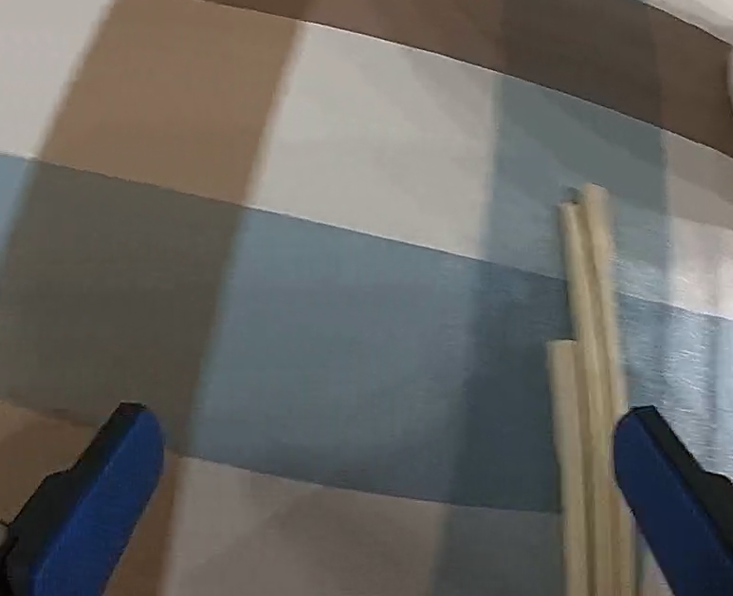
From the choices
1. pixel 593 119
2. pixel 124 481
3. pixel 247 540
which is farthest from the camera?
pixel 593 119

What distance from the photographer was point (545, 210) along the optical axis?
0.160 meters

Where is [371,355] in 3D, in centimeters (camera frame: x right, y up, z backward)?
(0.1, -1.4, -14.1)

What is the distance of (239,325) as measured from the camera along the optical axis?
13.8cm

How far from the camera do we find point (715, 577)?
6.9 centimetres

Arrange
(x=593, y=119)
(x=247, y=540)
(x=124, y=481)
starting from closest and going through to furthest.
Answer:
(x=124, y=481) < (x=247, y=540) < (x=593, y=119)

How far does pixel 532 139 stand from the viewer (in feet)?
0.541

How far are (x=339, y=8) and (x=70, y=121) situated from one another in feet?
0.288

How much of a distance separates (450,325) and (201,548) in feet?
0.268

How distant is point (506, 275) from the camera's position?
0.153 metres

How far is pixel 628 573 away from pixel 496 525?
42mm

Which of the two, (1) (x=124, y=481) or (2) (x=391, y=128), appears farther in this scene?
(2) (x=391, y=128)

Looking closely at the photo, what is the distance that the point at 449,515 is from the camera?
13.5 cm

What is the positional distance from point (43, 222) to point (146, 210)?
2.9 centimetres

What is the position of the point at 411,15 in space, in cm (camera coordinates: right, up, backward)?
(1.4, 8.9, -16.9)

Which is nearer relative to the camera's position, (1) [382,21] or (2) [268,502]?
(2) [268,502]

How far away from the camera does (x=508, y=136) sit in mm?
164

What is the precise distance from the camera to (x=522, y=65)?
0.564 feet

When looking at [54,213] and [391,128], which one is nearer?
[54,213]

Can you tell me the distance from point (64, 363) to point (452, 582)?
0.352 feet

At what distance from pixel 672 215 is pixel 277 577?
0.155m

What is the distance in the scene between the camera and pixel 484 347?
0.147 metres

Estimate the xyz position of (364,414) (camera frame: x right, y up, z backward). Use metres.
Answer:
(-0.001, -0.028, -0.137)
